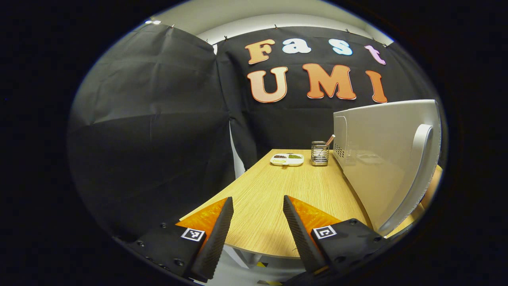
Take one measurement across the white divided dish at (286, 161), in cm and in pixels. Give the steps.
True span ≈ 16.7 cm
Edge pixels: (270, 159), (303, 160)
Span in the image = √((303 - 270)² + (160 - 159)²) = 33 px
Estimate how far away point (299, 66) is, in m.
0.728
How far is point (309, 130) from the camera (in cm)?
84.5
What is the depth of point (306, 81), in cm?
74.6
